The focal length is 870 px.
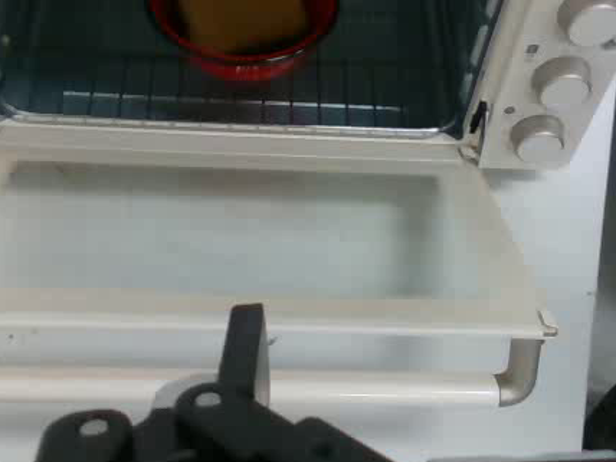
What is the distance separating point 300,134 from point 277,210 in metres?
0.070

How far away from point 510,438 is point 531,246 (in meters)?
0.170

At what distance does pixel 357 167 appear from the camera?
0.713 metres

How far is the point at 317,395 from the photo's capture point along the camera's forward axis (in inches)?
21.21

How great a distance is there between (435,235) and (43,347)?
32.5 centimetres

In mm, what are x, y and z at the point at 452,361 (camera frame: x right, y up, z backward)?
(107, -97, -647)

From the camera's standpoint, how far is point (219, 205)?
73.9 cm

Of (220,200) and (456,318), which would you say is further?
(220,200)

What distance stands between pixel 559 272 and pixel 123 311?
1.169 feet

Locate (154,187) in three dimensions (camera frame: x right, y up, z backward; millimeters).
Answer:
(-131, 37, -746)

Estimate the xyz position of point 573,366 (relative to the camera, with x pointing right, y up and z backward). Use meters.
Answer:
(0.197, -0.100, -0.647)

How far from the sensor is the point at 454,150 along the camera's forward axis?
0.713m

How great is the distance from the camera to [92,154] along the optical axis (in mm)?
684

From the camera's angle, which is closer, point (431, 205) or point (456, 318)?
point (456, 318)

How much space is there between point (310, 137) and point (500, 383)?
266mm

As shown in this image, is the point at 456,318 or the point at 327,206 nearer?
the point at 456,318

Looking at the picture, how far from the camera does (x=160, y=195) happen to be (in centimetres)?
74.1

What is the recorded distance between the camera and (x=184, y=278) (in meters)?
0.697

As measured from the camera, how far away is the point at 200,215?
73.2cm

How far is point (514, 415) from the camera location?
0.621 m

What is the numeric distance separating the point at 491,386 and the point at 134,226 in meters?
0.329
